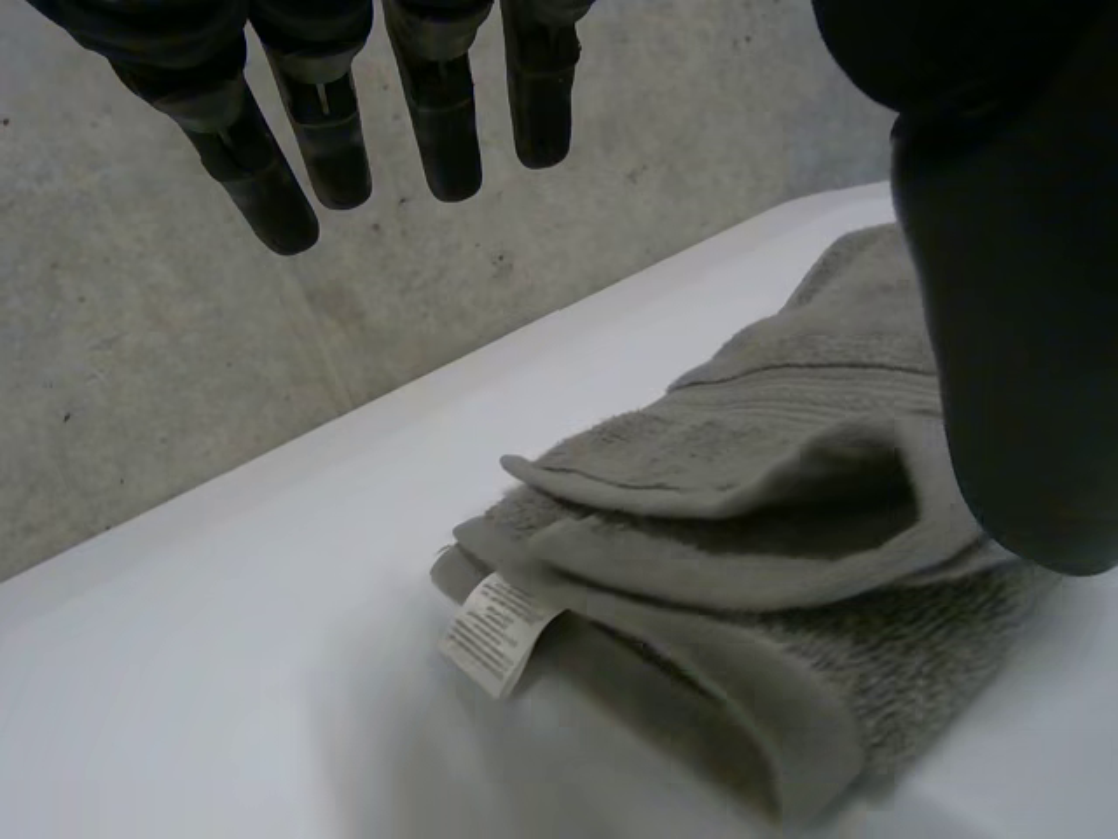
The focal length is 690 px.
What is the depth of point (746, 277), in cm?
62.2
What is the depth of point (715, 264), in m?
0.715
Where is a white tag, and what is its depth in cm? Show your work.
Pixel: (498, 635)
Edge pixels: (468, 675), (521, 593)
Size in pixels = √((521 - 468)² + (675 - 593)²) = 98 px
Real size ≈ 3.6 cm
Depth = focal length · real size / size in pixels = 690 · 3.6 / 98 = 25.3 cm
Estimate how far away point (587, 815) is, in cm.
18.9
